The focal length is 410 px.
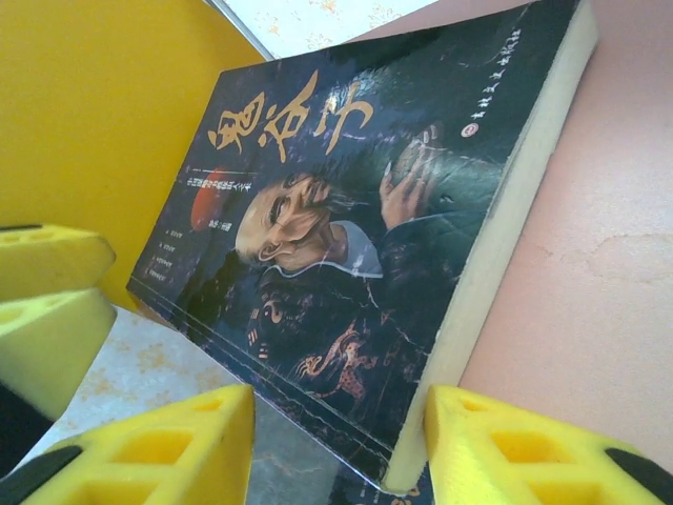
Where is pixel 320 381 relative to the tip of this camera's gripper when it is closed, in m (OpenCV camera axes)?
(-0.006, 0.002, 0.021)

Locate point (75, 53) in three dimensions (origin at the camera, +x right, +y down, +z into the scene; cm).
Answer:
(-14.5, -10.7, 22.3)

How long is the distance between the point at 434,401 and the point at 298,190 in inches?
3.93

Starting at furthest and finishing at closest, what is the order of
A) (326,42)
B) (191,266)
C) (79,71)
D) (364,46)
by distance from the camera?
(326,42) > (79,71) > (191,266) > (364,46)

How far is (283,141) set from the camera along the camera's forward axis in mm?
181

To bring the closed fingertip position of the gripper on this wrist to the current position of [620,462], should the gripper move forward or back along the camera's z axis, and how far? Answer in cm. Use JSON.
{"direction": "back", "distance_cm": 3.3}

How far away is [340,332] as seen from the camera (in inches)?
4.61

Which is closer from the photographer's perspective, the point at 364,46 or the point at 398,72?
the point at 398,72

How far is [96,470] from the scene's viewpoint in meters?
0.057

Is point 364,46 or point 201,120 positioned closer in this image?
point 364,46

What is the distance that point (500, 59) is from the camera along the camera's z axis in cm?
11.7

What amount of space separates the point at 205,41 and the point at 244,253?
0.587ft

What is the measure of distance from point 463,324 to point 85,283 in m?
0.182

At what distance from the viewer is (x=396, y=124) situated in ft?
0.442

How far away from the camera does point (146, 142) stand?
24.8 cm

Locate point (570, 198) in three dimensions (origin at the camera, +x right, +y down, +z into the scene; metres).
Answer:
(0.061, -0.014, 0.109)

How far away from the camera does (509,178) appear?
10.3 centimetres

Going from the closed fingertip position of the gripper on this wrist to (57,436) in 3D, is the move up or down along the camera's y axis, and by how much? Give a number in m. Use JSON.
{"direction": "down", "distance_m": 0.261}

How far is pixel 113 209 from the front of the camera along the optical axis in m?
0.238

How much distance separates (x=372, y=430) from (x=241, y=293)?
8.2 cm

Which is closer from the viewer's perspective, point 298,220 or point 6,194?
point 298,220

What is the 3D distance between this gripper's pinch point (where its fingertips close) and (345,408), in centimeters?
1.3

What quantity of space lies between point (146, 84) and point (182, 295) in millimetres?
140

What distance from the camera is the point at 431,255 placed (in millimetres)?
107

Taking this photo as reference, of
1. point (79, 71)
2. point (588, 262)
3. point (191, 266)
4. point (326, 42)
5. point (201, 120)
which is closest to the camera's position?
point (588, 262)

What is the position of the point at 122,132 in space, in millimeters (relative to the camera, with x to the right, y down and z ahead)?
(-128, -69, 239)

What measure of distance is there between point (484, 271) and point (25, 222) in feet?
0.750
